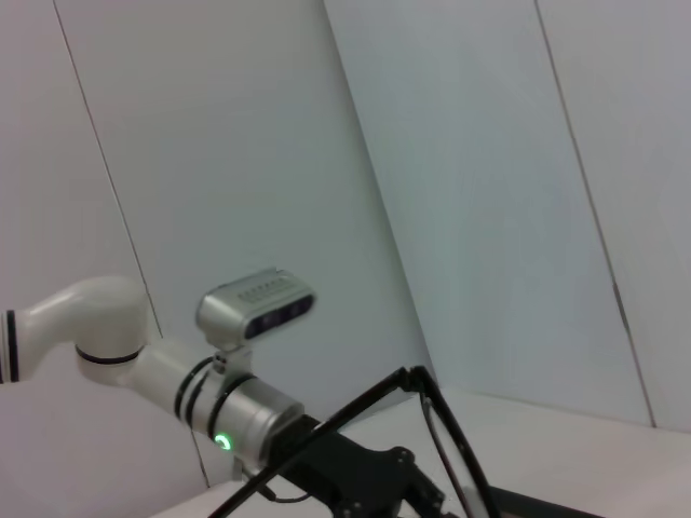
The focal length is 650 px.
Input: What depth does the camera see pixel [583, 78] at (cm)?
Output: 58.7 cm.
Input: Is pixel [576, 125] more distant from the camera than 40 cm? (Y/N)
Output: Y.
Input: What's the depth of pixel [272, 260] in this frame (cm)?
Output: 90.2 cm.
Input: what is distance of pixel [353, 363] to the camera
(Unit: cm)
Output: 94.9 cm.
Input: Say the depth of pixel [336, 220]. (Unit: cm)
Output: 94.2 cm.
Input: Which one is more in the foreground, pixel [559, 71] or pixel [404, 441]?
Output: Pixel [559, 71].
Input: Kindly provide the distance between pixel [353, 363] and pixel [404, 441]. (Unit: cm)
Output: 16.5 cm.
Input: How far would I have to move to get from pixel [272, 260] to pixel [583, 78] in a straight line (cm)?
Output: 47.5 cm.
